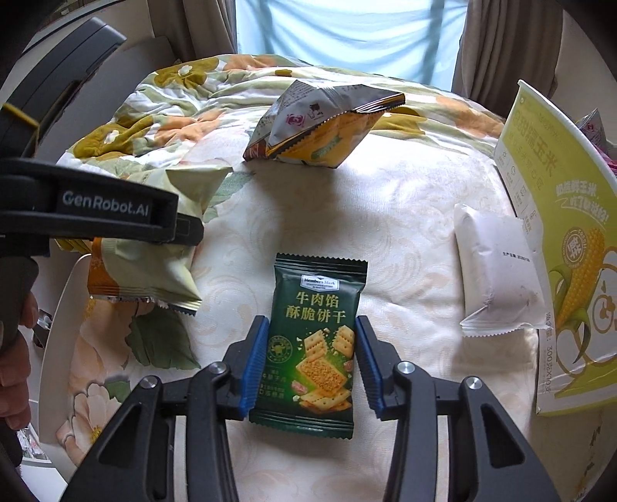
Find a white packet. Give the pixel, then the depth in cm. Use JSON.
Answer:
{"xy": [498, 270], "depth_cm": 10.9}

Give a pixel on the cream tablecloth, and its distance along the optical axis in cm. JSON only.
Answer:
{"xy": [405, 247], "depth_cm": 15.9}

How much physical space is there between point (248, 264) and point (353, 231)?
77mm

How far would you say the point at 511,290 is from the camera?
0.103m

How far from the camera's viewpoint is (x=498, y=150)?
8.00 inches

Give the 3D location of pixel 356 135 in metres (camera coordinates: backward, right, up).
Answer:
(-0.161, 0.036, 0.098)

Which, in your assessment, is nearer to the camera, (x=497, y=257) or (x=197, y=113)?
(x=497, y=257)

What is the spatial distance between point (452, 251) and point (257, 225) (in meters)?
0.149

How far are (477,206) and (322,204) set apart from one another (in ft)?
0.495

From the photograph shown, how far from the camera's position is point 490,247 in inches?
4.68

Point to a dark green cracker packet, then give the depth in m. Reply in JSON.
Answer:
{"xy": [314, 340], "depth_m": 0.106}

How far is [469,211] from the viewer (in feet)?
0.476

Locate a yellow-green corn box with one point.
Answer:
(559, 247)

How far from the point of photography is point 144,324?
0.134 metres

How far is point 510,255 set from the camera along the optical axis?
11.2cm

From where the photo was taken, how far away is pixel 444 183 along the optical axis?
194 mm

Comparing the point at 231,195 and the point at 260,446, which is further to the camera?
the point at 231,195

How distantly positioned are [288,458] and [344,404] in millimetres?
50

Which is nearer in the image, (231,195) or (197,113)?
(231,195)

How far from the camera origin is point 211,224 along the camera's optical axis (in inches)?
6.82

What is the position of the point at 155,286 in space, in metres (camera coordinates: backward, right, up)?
(-0.111, -0.086, -0.013)
